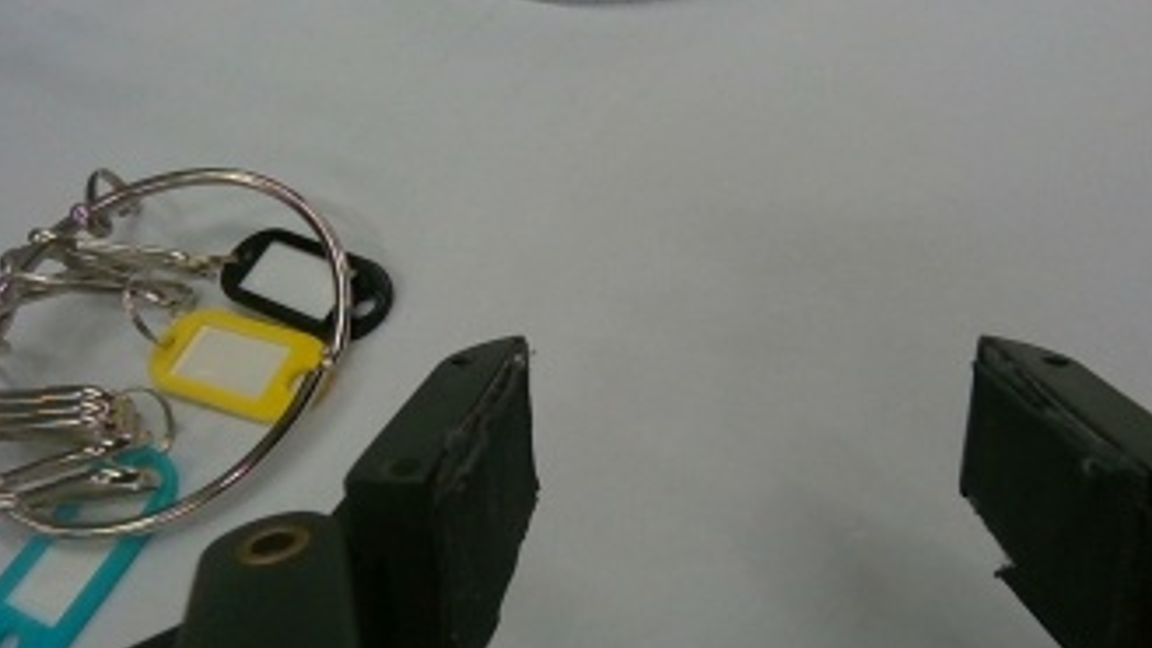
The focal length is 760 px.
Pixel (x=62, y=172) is 0.0 cm above the table.
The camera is 13.6 cm above the table.
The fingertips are 3.7 cm off the table.
